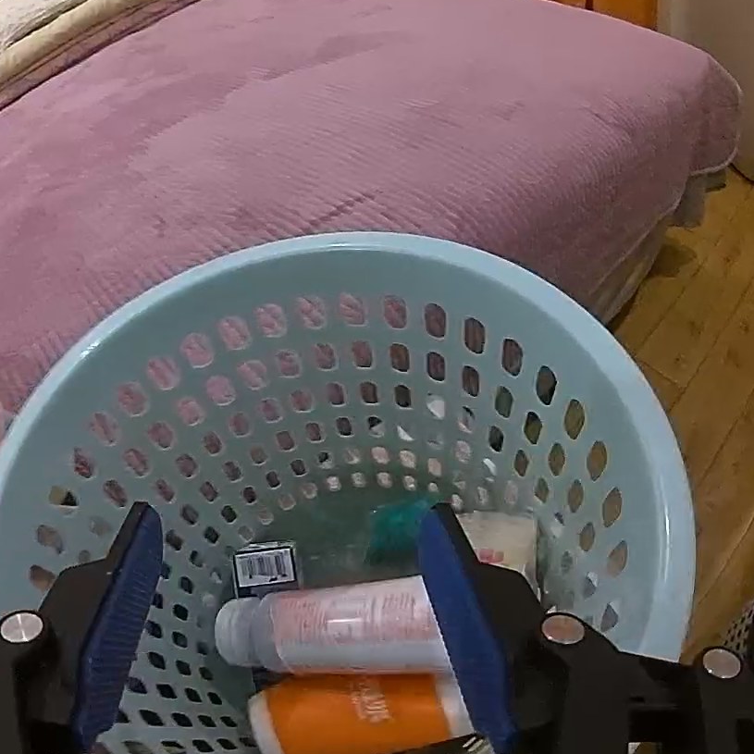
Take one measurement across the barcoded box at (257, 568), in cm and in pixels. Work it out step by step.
True size ≈ 3.9 cm
Edges: (233, 571), (298, 565)
Size in the image = √((298 − 233)² + (571 − 565)²) = 65 px
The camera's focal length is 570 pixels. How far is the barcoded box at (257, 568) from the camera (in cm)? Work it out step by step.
Distance from the camera = focal length × true size / size in the image = 570 × 3.9 / 65 = 34.2 cm
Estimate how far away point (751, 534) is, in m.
0.67
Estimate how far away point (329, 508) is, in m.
0.39
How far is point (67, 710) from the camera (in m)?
0.06
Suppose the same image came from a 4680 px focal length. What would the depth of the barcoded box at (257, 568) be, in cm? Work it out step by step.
Distance from the camera = focal length × true size / size in the image = 4680 × 3.9 / 65 = 280.8 cm
